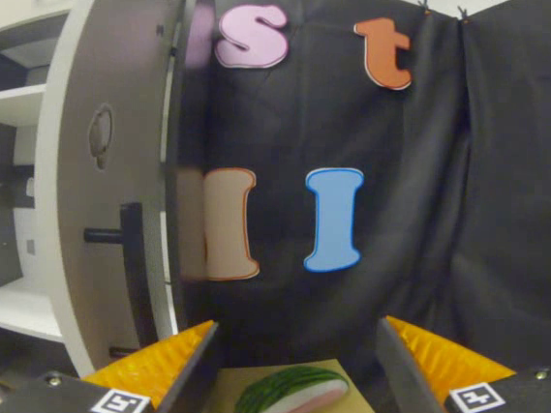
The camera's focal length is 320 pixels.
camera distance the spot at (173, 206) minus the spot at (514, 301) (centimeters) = -24.3
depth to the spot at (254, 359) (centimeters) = 86.0
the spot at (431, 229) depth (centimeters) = 86.8
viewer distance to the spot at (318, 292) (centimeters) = 85.7
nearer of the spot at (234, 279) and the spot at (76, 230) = spot at (76, 230)
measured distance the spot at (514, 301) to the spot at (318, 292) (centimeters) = 58.2
